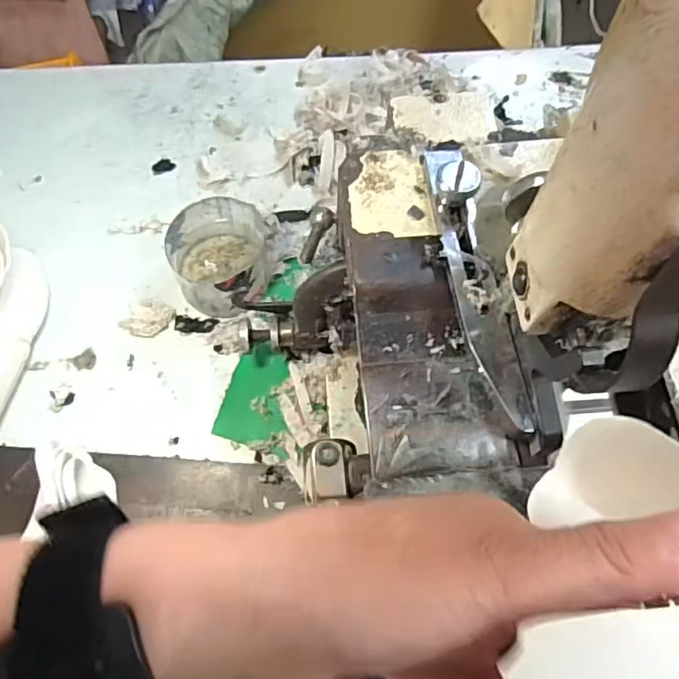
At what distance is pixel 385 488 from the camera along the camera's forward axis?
0.233 m

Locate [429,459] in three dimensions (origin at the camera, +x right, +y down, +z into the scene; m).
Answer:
(0.036, 0.049, 0.235)

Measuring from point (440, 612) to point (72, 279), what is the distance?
1.269 feet

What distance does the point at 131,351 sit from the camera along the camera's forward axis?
40.4 cm

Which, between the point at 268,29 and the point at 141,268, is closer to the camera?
the point at 141,268

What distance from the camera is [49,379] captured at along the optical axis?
0.390m

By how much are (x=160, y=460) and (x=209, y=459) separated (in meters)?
0.033

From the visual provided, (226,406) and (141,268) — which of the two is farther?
(141,268)

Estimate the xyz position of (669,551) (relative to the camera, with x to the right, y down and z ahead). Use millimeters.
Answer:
(80, 52, 144)

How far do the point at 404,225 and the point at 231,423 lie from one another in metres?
0.183

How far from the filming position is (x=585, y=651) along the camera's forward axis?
4.84 inches

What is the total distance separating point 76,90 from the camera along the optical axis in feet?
1.668

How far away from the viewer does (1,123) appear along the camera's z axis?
0.494 metres

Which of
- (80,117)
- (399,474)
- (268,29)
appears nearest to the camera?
(399,474)

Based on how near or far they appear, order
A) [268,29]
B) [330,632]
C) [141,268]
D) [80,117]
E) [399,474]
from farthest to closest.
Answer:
[268,29] → [80,117] → [141,268] → [399,474] → [330,632]

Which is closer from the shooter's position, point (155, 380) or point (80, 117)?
point (155, 380)

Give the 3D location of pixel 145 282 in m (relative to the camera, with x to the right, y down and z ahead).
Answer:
(-0.147, -0.043, 0.429)

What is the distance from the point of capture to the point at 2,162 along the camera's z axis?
47.3cm

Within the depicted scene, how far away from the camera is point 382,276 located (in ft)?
0.896

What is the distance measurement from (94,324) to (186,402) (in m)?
0.093

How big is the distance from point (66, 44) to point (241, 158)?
1.225 meters

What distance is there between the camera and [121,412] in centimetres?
38.6

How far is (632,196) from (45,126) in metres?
0.504
